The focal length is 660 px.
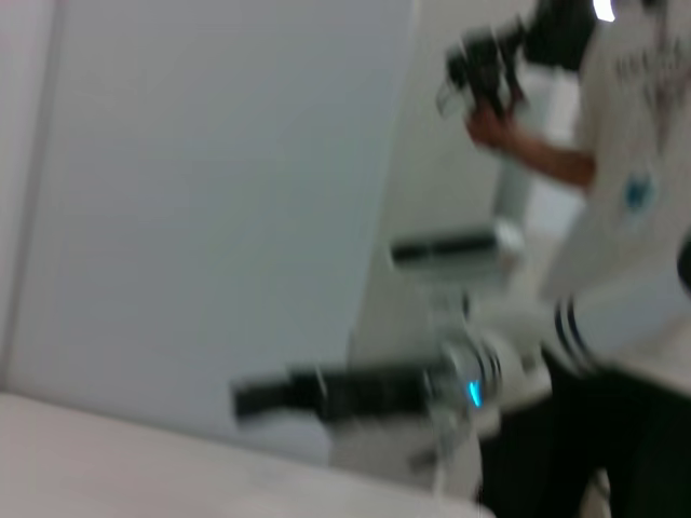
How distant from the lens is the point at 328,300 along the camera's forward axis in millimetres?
775

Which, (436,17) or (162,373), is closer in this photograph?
(162,373)

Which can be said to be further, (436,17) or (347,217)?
(436,17)

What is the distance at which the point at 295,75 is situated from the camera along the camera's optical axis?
75.9cm

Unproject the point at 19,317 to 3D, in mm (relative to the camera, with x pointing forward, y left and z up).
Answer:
(776, 372, -65)

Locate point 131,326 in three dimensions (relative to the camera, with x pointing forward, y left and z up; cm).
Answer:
(78.2, 24.5, -7.6)

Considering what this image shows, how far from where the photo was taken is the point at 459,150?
5.552 feet

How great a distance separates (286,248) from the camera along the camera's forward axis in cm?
77.3

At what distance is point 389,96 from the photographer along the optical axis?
2.484 feet

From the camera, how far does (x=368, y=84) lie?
0.757 metres

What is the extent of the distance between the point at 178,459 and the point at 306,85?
439 mm

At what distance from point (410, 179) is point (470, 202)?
16.4 cm

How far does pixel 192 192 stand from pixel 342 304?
22.0cm

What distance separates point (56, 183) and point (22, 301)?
0.143 m

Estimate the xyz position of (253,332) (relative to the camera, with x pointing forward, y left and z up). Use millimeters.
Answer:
(780, 101, -84)

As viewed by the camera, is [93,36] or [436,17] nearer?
[93,36]

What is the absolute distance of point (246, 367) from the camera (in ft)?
2.568

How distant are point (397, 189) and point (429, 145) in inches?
5.44

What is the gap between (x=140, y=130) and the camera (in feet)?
2.522

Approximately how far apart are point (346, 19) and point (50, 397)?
1.839ft

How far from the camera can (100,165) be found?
0.772 meters
